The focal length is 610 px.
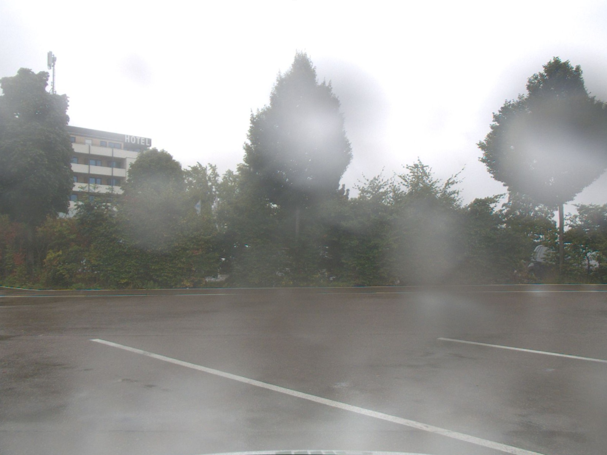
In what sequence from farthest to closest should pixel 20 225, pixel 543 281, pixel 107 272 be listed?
1. pixel 20 225
2. pixel 543 281
3. pixel 107 272

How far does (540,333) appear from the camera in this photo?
9064mm

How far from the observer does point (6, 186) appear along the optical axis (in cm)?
2010

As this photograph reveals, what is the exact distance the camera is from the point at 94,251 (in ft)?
56.8

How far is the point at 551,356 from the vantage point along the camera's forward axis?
24.2 feet

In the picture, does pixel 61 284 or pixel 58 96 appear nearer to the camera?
pixel 61 284

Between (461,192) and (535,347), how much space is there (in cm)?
1128

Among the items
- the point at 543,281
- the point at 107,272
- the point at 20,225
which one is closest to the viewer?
the point at 107,272

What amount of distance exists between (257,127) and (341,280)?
16.0 ft

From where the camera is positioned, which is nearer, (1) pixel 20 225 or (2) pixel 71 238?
(2) pixel 71 238

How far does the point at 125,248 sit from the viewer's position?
1726 centimetres

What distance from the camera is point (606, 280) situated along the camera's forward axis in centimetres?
1789

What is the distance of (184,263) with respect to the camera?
17314 mm

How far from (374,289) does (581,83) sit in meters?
8.39

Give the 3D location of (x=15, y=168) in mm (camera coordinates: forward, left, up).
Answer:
(19535, 9264, 1805)

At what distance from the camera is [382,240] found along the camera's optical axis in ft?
57.4

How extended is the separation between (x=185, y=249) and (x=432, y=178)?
7801mm

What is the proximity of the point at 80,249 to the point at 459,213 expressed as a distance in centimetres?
1086

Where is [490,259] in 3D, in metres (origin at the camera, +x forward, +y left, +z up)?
(17.39, -5.27, -0.86)

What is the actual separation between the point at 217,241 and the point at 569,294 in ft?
30.8

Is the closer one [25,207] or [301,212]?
[301,212]

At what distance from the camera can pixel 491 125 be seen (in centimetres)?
1899

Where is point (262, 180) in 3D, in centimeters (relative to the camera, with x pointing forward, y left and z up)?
(1794, 120, 131)
